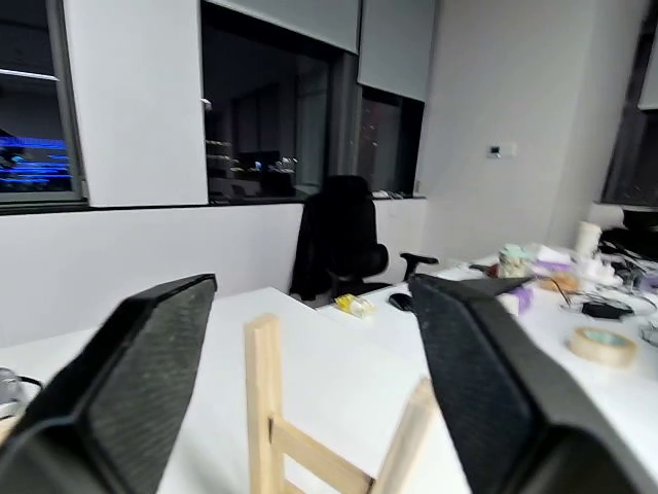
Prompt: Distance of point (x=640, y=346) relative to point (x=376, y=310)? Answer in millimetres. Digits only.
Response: 621

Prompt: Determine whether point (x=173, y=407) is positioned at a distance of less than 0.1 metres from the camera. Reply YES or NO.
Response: YES

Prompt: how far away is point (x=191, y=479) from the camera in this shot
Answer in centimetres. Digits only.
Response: 39.7

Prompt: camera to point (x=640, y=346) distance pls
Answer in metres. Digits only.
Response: 0.733

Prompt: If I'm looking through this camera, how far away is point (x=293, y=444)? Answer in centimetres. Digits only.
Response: 23.4

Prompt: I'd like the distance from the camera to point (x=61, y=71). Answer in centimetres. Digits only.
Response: 108.6

